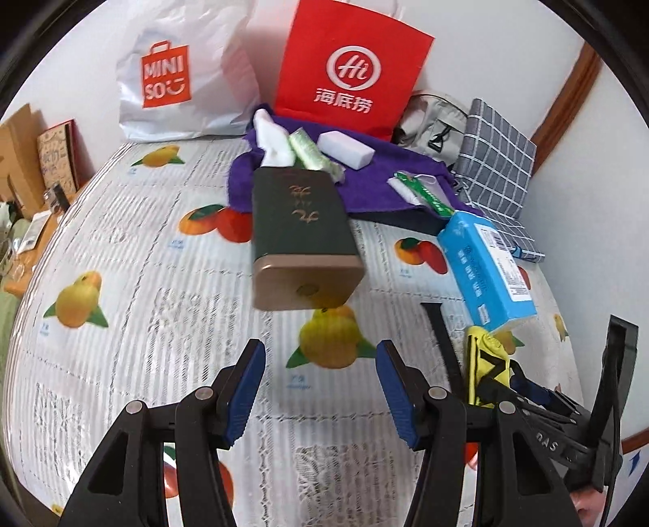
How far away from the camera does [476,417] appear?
6.3cm

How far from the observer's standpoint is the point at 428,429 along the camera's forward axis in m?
0.063

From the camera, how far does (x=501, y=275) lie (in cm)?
23.3

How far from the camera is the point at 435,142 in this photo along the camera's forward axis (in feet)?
1.325

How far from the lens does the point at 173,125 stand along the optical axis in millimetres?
277

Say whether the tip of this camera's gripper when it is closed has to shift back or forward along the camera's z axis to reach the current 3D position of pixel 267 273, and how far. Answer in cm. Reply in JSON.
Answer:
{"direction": "forward", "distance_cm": 3.1}

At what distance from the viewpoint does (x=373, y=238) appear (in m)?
0.288

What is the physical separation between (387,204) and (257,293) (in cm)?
18.6

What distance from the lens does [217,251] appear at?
8.77 inches

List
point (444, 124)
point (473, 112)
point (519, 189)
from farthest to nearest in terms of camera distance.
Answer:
point (519, 189) → point (444, 124) → point (473, 112)

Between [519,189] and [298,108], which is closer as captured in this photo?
[298,108]

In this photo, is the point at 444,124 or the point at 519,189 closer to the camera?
the point at 444,124

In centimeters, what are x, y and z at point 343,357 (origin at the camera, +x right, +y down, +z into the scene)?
(1.9, 6.3, 19.9)

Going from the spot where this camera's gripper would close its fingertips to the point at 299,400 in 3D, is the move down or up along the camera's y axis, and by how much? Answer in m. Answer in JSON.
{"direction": "down", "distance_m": 0.053}

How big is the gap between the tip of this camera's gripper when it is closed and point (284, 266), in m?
0.058

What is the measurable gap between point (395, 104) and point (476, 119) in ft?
0.510

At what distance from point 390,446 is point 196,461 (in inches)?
6.75

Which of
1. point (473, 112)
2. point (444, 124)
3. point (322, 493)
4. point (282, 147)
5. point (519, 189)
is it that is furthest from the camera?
point (519, 189)

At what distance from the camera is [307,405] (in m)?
0.169

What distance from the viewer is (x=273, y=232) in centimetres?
17.1

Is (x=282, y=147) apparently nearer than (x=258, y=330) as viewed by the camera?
No

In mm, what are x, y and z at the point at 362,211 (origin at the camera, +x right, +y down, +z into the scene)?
(48, -80, 271)

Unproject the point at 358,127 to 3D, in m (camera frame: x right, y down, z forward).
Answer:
(0.069, -0.280, 0.384)

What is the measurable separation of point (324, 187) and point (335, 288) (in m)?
0.094

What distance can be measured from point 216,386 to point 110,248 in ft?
0.728

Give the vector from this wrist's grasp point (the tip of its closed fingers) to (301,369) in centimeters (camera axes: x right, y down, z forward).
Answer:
(-1.4, 3.3, 5.4)

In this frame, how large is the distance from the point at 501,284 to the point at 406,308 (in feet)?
0.387
